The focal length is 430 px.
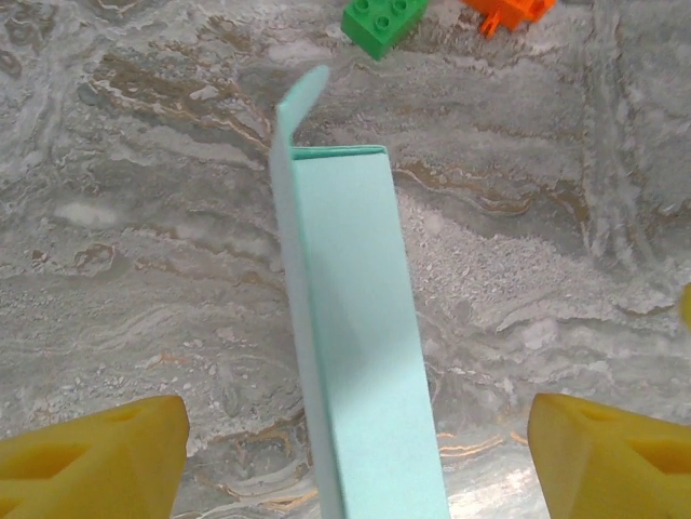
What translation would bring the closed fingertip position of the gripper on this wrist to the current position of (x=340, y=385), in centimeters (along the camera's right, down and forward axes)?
(-0.5, 0.5, 4.3)

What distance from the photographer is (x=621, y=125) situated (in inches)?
11.04

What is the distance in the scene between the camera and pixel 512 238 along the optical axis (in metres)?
0.263

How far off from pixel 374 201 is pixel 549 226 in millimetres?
167

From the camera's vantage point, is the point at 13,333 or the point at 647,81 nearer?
the point at 13,333

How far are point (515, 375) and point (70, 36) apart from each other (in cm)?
33.3

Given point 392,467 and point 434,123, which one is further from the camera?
point 434,123

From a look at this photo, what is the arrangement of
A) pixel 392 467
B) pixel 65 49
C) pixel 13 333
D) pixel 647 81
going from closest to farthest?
pixel 392 467, pixel 13 333, pixel 65 49, pixel 647 81

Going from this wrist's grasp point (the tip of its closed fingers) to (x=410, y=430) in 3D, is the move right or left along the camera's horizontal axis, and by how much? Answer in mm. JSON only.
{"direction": "right", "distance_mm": 18}

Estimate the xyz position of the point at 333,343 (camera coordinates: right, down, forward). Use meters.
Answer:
(-0.006, 0.027, 0.137)

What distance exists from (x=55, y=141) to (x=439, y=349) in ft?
0.829

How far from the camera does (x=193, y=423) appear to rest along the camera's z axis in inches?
9.05

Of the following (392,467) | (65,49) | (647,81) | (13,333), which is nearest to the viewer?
(392,467)

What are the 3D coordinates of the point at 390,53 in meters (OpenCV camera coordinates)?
(0.025, -0.132, 0.269)

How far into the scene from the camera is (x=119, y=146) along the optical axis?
244 millimetres

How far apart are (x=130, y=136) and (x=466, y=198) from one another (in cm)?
20.4

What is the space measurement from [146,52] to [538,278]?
275 millimetres

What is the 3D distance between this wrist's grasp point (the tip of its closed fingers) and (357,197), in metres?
0.077

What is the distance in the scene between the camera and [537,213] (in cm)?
26.6

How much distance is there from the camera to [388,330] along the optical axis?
14.3cm

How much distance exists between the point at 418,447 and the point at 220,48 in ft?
0.810

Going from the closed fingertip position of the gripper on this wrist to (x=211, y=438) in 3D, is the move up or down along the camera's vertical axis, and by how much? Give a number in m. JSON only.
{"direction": "down", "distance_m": 0.062}

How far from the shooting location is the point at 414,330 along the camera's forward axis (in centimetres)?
14.6

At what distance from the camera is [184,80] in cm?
25.3

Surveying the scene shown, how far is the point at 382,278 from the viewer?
0.476 feet

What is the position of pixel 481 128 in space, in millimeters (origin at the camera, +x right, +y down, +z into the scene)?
(83, -84, 270)

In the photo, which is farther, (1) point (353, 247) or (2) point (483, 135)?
(2) point (483, 135)
